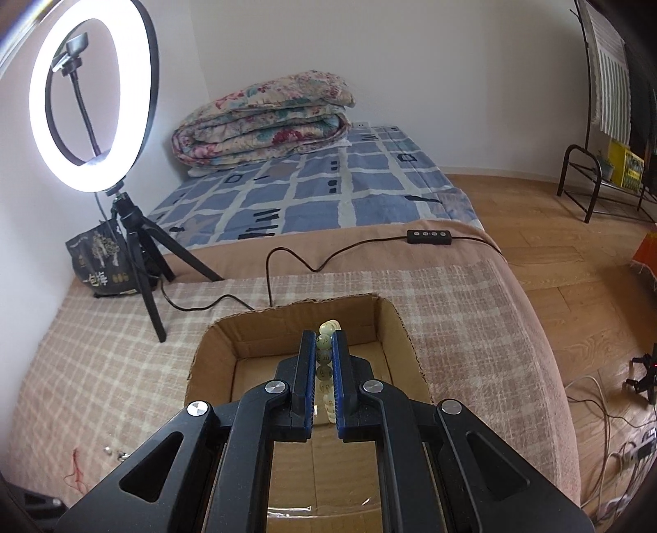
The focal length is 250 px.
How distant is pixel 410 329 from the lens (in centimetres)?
24.8

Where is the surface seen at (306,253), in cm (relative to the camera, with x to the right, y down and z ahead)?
(-2.4, -2.9, 37.4)

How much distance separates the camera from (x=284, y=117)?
0.78 metres

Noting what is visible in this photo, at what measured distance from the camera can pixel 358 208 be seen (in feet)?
1.59

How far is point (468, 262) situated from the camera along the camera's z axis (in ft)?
0.99

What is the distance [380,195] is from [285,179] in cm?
30.9

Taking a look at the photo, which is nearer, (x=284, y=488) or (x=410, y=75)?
(x=284, y=488)

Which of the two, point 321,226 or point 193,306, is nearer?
point 193,306

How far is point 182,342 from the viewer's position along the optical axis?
0.28 metres

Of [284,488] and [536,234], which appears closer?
[284,488]

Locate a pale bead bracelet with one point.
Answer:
(324, 348)

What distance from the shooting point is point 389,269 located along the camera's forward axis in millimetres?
320

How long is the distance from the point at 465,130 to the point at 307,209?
1235 mm

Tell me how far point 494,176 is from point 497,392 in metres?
1.60

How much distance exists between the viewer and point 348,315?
22.5 cm

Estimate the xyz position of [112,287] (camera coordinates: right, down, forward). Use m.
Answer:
(-0.407, 0.029, 0.363)

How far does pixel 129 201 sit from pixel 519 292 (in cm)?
51.5

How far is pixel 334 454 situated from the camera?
0.16m
